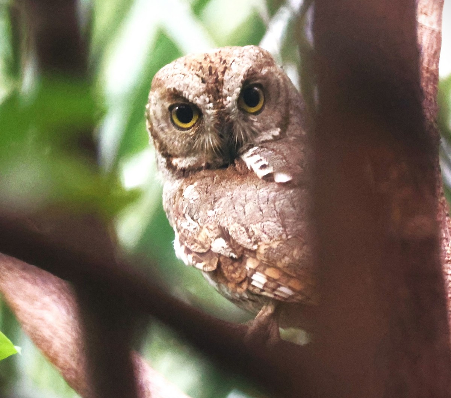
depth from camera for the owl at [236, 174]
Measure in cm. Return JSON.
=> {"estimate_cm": 27.3}
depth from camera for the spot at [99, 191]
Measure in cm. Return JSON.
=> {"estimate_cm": 13.4}
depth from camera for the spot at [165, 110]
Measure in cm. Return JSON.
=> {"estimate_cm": 28.2}
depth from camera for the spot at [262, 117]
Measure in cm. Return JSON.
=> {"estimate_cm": 28.0}
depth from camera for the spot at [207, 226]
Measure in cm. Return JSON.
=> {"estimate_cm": 26.0}
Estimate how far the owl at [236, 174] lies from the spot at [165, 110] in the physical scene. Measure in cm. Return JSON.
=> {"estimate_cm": 4.5}
